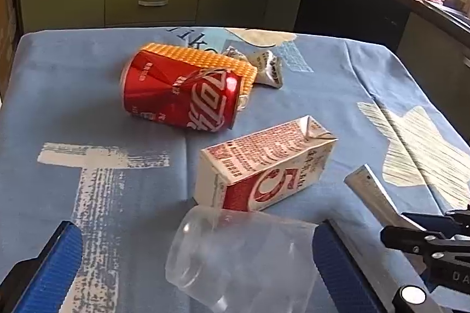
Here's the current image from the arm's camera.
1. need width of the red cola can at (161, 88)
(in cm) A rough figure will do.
6 cm
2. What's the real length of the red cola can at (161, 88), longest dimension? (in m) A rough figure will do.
0.11 m
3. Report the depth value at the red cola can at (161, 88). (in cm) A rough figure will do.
30 cm
